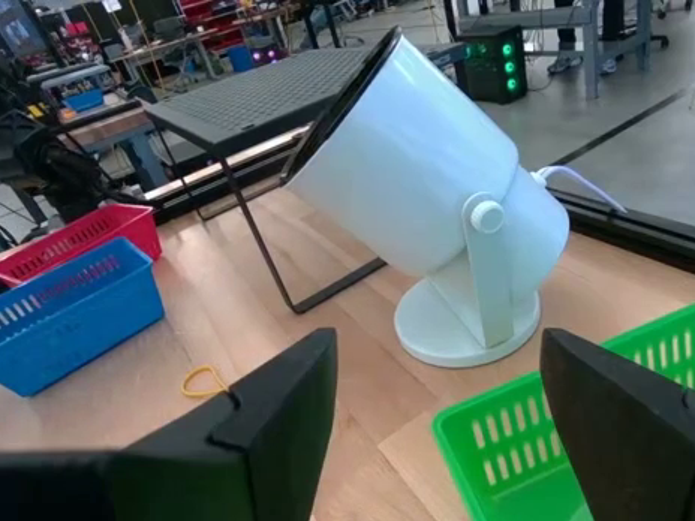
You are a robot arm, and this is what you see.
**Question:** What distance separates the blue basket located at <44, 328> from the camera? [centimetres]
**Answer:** Around 38.3 centimeters.

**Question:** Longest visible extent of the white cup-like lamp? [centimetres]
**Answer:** Around 19.4 centimeters.

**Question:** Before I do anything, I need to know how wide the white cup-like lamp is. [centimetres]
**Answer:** Around 9.8 centimeters.

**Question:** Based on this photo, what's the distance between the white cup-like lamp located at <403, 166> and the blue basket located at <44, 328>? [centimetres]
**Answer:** Around 33.5 centimeters.

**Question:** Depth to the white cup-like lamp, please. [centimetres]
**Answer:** Around 23.5 centimeters.

